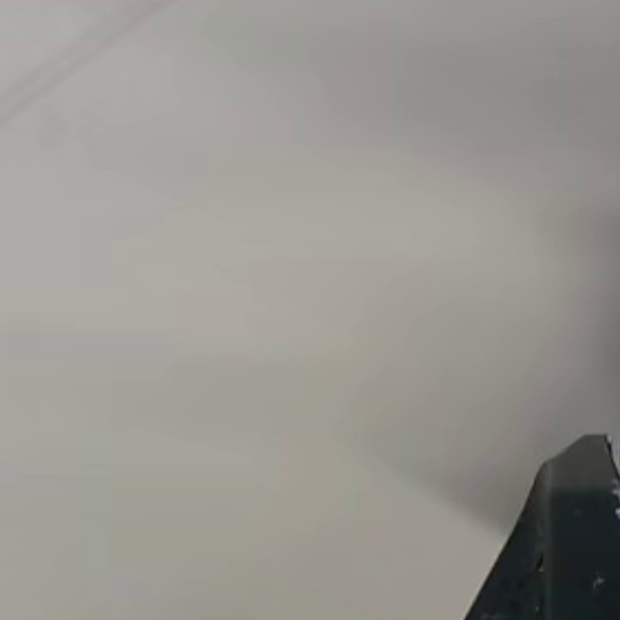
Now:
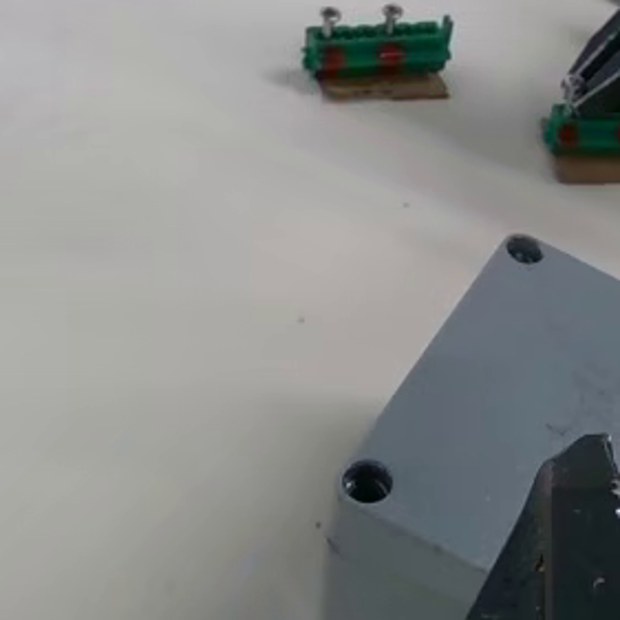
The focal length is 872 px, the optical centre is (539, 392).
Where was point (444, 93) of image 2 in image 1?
out of view
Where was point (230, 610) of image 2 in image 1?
hidden
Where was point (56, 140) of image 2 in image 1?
[405, 2]
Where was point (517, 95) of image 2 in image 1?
out of view
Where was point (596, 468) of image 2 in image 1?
on the gripper
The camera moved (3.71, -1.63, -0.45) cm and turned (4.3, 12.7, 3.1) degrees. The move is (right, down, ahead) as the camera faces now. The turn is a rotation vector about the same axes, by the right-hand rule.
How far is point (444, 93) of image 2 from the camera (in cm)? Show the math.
In image 1: out of view, so can't triangulate
Depth ≈ 28.3 cm
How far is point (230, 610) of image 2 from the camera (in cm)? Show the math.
In image 1: hidden, so can't triangulate
Depth ≈ 16.3 cm
